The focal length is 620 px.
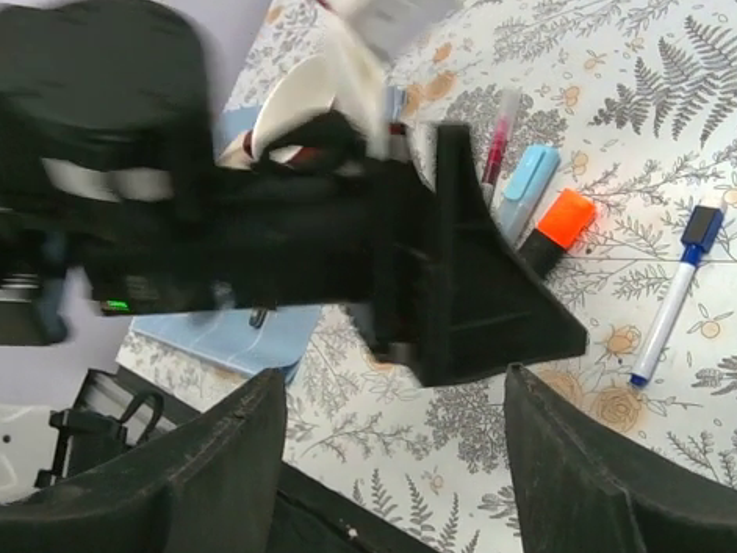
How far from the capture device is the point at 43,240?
0.723 feet

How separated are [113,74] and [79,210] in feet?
0.153

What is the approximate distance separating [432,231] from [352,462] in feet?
0.894

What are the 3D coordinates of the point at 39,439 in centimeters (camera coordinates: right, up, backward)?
(-25.5, -12.7, -48.2)

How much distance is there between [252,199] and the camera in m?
0.236

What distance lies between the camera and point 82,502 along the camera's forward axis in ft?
0.234

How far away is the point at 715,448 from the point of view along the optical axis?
284 millimetres

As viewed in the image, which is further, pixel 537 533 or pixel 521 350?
pixel 521 350

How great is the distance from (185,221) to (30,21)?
6.9 cm

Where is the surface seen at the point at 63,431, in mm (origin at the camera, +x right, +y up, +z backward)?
(-244, -124, -497)

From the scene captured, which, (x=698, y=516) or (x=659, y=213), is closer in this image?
(x=698, y=516)

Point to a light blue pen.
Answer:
[528, 180]

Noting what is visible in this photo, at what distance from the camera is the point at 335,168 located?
0.836 ft

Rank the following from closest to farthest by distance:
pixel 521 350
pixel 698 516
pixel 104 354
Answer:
pixel 698 516 < pixel 521 350 < pixel 104 354

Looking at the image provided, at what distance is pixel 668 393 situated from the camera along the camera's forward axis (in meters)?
0.310

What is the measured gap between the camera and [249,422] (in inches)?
4.43

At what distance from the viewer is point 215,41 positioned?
883 millimetres

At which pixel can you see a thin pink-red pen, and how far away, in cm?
(499, 141), 45.9 cm

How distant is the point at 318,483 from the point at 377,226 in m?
0.296
